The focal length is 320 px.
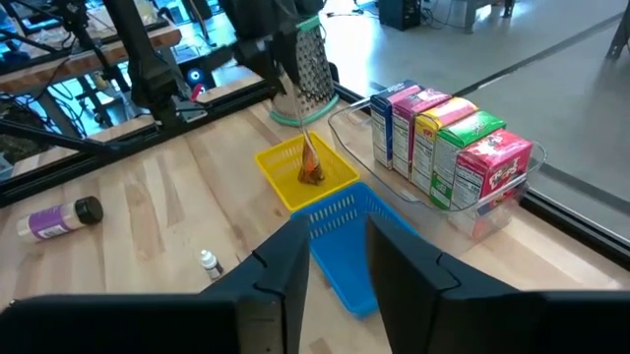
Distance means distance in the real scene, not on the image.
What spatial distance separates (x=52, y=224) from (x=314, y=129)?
482 mm

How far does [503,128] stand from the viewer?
370 millimetres

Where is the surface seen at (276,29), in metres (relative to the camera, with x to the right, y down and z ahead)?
(-0.049, -0.198, 0.426)

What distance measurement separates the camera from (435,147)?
40.3 cm

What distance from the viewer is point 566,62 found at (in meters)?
2.387

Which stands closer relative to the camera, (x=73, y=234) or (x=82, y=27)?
(x=73, y=234)

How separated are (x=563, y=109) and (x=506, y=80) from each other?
0.482 metres

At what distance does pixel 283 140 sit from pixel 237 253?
27.4 centimetres

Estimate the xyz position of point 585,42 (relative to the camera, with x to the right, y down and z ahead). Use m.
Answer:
(2.225, -1.098, 2.588)

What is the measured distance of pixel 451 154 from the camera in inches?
14.81

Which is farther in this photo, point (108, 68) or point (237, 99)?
point (108, 68)

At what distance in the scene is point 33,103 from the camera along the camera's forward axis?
138.8 centimetres

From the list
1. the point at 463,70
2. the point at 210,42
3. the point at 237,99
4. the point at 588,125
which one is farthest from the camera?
the point at 210,42

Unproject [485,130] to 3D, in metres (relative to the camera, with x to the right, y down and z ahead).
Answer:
(0.199, -0.054, 0.366)

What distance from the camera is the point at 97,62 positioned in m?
1.376

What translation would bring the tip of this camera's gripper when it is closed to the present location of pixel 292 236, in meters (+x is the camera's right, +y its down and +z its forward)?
(-0.016, -0.003, -0.024)

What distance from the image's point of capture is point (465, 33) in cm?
302.6

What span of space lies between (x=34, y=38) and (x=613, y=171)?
9.200 feet

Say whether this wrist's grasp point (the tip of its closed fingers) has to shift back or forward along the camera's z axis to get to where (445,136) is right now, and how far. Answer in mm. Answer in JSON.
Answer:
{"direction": "forward", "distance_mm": 268}

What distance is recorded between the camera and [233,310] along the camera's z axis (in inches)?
1.41

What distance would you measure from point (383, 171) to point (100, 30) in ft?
5.099

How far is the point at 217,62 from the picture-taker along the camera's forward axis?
38.9 cm

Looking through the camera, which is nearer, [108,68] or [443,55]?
[108,68]

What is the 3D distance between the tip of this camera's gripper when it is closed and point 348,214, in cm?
34.7

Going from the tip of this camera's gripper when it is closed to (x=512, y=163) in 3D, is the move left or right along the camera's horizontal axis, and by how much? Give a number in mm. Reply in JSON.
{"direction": "right", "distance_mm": 203}

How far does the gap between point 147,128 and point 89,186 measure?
18.0 cm

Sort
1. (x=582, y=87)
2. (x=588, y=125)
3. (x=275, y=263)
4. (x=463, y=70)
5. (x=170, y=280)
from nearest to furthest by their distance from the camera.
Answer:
(x=275, y=263) → (x=170, y=280) → (x=588, y=125) → (x=582, y=87) → (x=463, y=70)
